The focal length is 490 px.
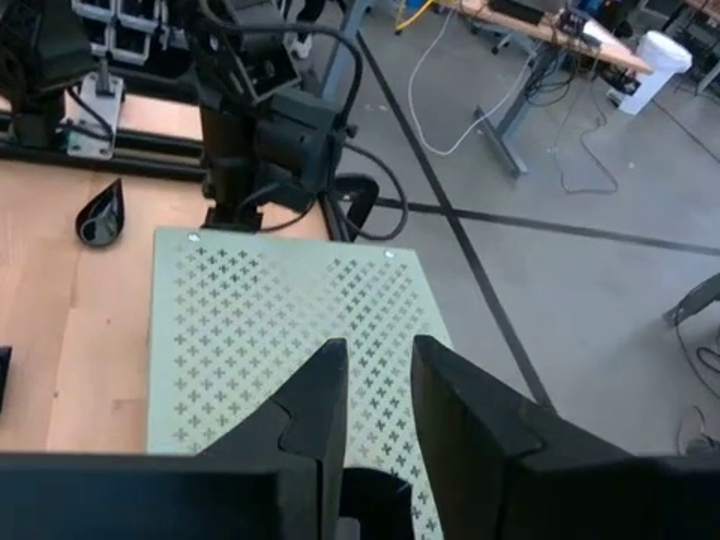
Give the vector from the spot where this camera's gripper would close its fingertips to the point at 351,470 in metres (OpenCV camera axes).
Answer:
(-0.008, 0.086, 0.146)

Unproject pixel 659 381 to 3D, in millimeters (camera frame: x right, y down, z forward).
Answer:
(1259, 473, 2122)

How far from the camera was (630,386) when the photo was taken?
2.032m

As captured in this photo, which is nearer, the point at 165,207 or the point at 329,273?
the point at 329,273

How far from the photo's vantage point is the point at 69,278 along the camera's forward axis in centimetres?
47.4

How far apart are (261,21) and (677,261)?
317.7 cm

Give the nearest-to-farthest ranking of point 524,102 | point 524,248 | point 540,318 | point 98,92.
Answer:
1. point 98,92
2. point 540,318
3. point 524,248
4. point 524,102

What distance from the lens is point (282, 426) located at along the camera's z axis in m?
0.064

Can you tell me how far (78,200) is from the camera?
0.543m

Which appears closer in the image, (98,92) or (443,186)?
(98,92)

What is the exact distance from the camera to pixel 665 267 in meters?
2.808

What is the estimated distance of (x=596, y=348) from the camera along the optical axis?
211.1 centimetres

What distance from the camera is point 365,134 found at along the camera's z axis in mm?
2626

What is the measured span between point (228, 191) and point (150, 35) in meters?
1.884

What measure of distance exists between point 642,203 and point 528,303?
1.704m

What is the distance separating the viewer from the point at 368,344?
14.41 inches

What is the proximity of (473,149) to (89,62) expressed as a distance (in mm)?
2669

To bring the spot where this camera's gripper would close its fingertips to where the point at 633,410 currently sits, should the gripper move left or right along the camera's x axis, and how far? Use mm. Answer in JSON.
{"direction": "right", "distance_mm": 1055}

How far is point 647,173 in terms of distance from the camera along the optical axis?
3.658m

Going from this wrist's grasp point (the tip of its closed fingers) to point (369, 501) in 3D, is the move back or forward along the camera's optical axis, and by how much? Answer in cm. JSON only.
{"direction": "forward", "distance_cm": 15.3}

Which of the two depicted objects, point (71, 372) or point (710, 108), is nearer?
point (71, 372)

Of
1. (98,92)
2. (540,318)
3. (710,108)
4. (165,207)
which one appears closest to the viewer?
(165,207)

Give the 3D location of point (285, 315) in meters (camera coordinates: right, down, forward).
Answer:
(-0.055, 0.034, 0.354)

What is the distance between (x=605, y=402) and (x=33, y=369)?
199.0cm

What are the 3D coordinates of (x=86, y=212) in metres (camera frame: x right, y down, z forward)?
(-0.302, -0.064, 0.515)

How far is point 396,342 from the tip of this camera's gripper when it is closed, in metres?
0.272

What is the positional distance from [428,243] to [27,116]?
1.782m
